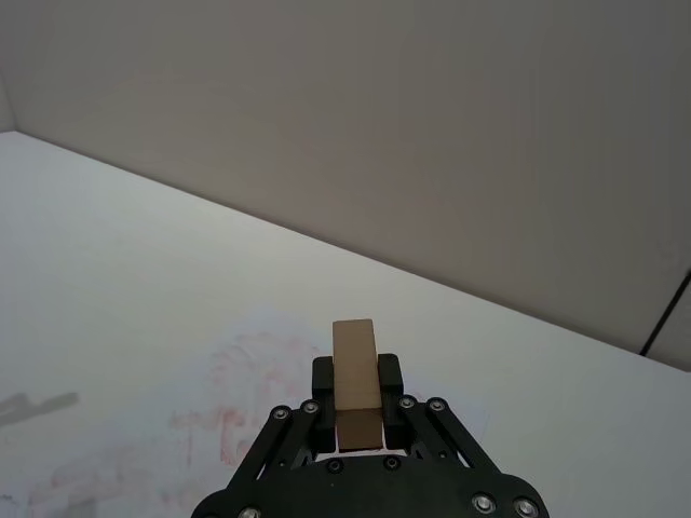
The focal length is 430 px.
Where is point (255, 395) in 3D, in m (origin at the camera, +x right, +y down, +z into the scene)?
(-0.062, 0.096, 0.300)

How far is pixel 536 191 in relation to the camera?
37.3 centimetres

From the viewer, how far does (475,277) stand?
0.439 meters

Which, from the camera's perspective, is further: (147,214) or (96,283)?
(147,214)

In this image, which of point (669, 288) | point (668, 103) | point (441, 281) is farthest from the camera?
point (441, 281)

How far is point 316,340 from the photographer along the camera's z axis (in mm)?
357

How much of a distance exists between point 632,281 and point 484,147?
17.5cm

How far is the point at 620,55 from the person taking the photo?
305 mm

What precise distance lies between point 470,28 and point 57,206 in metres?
0.486

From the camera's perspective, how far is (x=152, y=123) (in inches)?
21.69

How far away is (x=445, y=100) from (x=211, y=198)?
1.080ft

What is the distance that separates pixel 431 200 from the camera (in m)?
0.423

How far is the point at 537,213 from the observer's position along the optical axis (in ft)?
1.250

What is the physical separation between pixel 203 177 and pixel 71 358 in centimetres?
30.6

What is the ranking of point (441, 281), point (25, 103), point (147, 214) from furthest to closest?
1. point (25, 103)
2. point (147, 214)
3. point (441, 281)

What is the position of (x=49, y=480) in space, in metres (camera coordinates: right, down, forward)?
(-0.162, 0.122, 0.232)

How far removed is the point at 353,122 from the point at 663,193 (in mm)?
272

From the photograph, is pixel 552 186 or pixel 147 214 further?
pixel 147 214

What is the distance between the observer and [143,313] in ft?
1.176

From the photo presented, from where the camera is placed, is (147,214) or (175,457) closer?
(175,457)

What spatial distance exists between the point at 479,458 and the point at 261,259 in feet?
1.176

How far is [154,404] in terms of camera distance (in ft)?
0.928

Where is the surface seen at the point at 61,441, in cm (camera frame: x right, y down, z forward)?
(-16.9, 10.9, 25.1)
